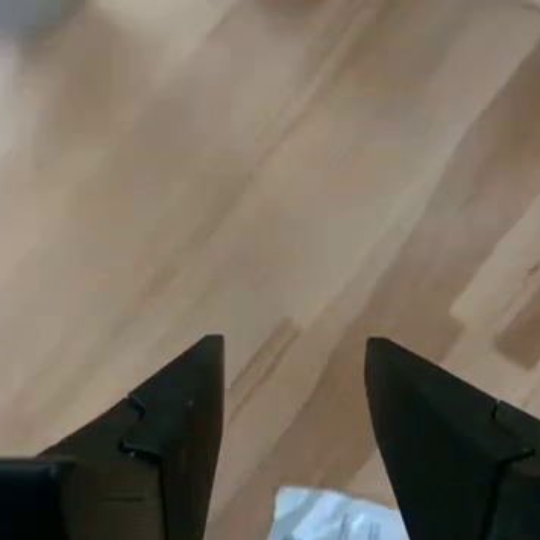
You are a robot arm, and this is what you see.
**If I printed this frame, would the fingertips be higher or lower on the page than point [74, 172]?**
Lower.

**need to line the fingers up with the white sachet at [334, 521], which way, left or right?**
Right.

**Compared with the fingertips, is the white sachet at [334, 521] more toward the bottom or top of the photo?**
Bottom.

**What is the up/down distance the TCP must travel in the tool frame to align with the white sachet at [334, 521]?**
118 mm down.

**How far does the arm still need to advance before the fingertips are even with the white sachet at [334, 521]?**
69 mm.

